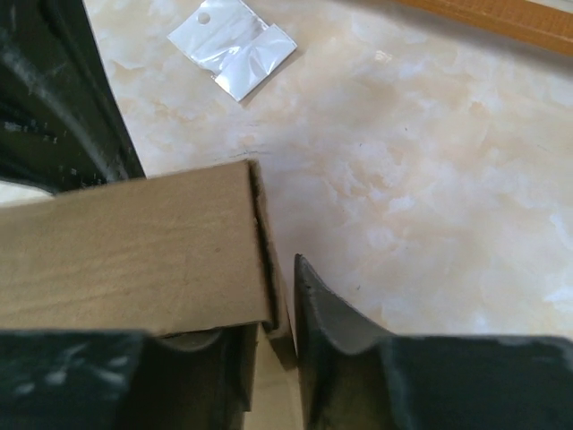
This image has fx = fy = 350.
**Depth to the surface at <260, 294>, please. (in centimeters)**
8 centimeters

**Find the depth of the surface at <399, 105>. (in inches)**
8 inches

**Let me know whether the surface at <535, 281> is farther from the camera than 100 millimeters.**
yep

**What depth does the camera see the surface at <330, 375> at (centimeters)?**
5 centimeters

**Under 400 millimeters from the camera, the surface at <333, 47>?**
yep

